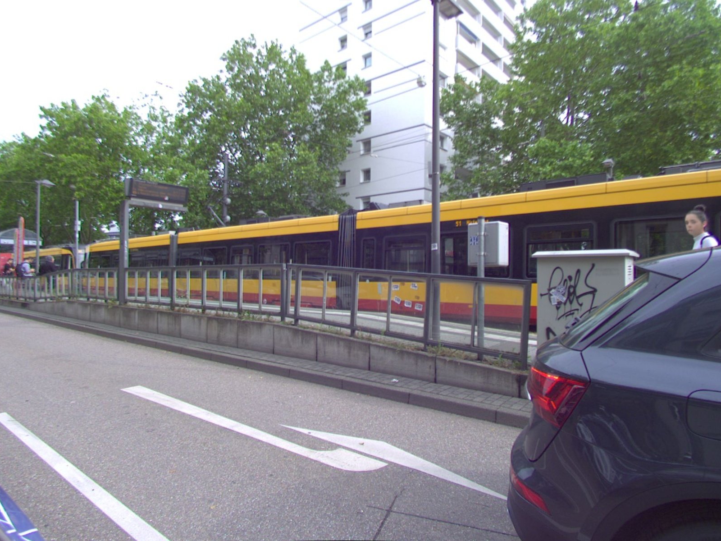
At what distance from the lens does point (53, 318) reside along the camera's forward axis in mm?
13627

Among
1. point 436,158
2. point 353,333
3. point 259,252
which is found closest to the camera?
point 436,158

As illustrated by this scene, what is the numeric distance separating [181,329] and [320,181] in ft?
88.6

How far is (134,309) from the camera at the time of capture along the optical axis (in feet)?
34.5

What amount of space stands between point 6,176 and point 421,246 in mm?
52250

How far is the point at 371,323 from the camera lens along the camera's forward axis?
7.35 metres

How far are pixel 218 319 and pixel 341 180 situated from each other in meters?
39.3

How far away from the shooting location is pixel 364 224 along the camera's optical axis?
13.7 m

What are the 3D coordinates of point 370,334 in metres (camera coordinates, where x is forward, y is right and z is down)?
(6.33, 0.13, 0.87)

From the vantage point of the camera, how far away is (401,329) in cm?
655

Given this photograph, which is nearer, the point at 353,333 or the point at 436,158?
the point at 436,158

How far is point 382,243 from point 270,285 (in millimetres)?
5272

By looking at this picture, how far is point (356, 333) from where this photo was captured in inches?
246

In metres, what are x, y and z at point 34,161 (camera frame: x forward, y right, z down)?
(42.47, -31.42, -10.26)

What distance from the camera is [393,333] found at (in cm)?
591

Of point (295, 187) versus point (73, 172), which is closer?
point (295, 187)

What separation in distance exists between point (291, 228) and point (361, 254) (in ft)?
11.2

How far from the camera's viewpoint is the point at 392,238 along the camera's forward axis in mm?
13077

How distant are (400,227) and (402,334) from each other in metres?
7.41

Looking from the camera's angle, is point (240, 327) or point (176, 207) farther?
point (176, 207)

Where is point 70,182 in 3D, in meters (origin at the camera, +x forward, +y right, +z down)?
(39.57, -26.02, -7.67)

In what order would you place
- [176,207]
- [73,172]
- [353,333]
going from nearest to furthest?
[353,333]
[176,207]
[73,172]

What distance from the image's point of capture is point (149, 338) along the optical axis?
9.38 m
